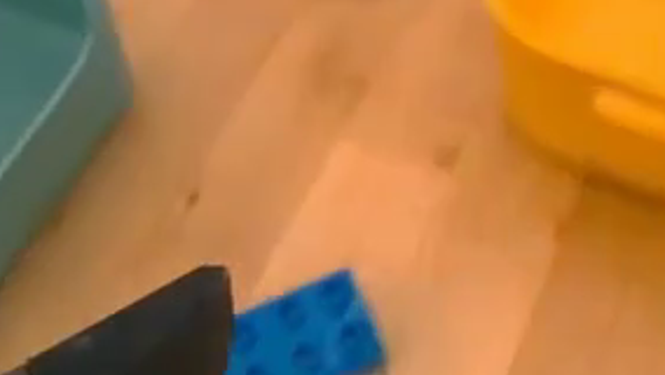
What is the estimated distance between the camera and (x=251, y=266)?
28.1 cm

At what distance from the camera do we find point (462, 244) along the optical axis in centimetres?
27.3

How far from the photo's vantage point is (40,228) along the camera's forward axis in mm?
296

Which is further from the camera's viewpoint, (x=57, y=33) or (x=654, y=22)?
(x=57, y=33)

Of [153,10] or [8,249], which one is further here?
[153,10]

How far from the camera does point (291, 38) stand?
0.322 meters

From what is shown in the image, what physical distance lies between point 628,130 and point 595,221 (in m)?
0.051

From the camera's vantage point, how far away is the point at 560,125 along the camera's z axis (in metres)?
0.252

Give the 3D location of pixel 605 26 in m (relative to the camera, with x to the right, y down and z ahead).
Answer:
(0.112, -0.066, 0.300)

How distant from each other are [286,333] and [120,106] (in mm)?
112

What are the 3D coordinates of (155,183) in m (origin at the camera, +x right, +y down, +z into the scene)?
(-0.068, -0.002, 0.301)

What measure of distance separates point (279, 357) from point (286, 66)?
123mm

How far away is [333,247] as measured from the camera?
0.280 meters

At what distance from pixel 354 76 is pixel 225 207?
2.93 inches

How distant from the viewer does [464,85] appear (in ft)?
0.989

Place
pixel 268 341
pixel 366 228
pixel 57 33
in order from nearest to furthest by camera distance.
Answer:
pixel 268 341
pixel 366 228
pixel 57 33

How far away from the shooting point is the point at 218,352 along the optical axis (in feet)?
0.307

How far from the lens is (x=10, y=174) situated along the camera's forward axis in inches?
10.02

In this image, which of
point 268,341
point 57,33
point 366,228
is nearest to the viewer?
point 268,341

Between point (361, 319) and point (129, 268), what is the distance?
0.092m

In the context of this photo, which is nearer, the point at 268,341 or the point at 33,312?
the point at 268,341

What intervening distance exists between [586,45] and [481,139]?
6.0 cm

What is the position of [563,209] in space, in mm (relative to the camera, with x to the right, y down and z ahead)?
(85, 8, 273)
